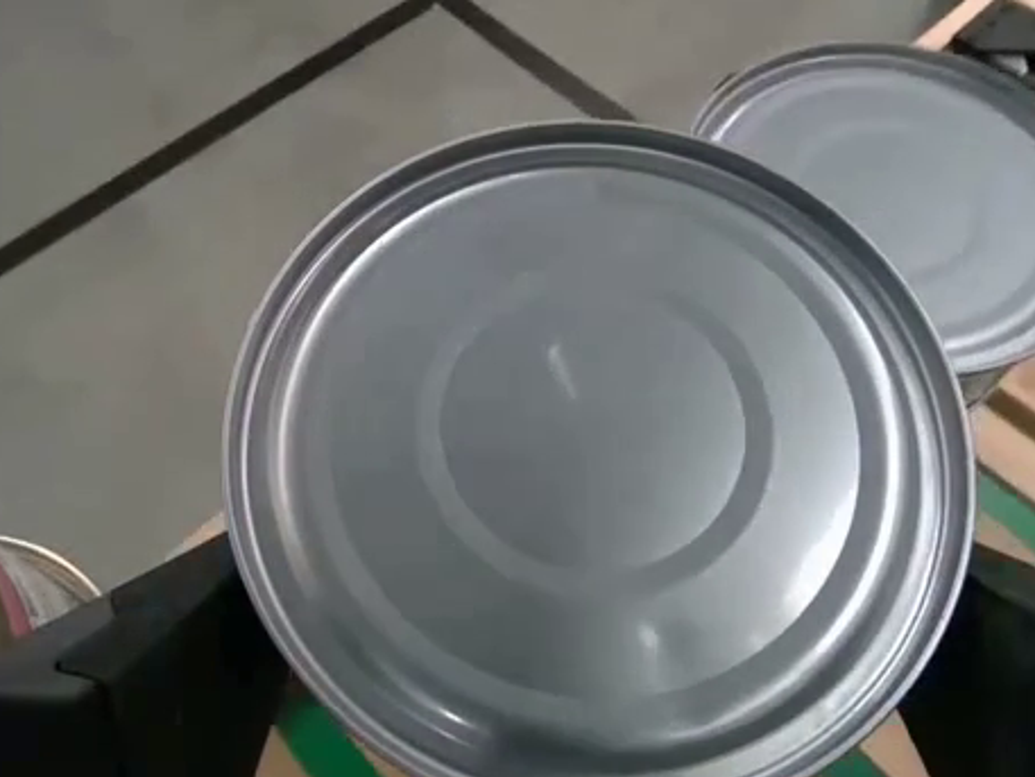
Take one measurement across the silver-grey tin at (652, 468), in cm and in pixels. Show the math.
Real size ≈ 8.4 cm
Opposite edges: (227, 468), (970, 468)
Size in the image = 970 − 227 = 743 px
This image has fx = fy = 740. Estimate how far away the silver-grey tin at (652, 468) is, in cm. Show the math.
Depth = focal length × real size ÷ size in the image = 740 × 8.4 ÷ 743 = 8.4 cm
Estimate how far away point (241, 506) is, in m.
0.081
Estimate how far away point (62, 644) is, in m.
0.065
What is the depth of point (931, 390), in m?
0.085
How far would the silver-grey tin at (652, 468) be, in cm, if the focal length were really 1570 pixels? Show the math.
Depth = focal length × real size ÷ size in the image = 1570 × 8.4 ÷ 743 = 17.7 cm
